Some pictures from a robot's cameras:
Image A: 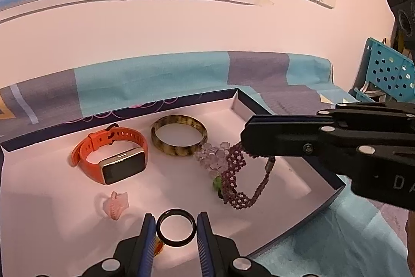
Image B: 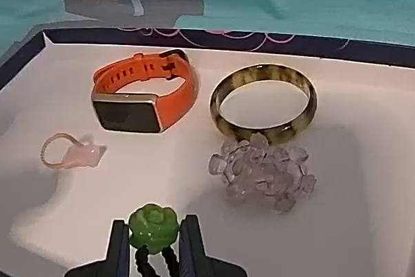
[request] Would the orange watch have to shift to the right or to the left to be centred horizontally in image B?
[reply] Right.
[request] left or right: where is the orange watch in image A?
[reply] Left.
